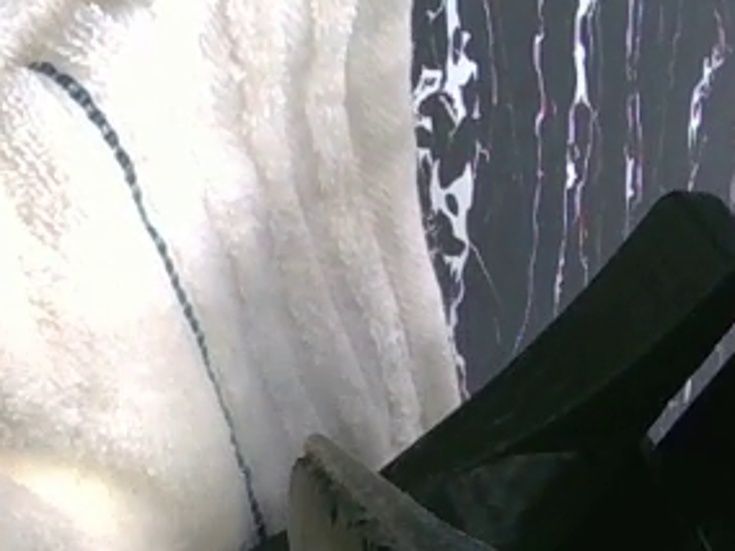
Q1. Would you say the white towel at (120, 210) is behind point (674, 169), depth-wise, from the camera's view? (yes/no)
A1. no

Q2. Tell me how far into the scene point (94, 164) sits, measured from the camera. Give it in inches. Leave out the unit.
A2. 6.4

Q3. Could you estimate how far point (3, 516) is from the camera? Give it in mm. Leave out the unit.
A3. 151

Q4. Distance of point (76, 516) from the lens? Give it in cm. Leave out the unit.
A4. 16.7

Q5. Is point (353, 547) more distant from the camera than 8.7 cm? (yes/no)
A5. yes

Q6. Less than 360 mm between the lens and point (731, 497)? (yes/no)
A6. yes

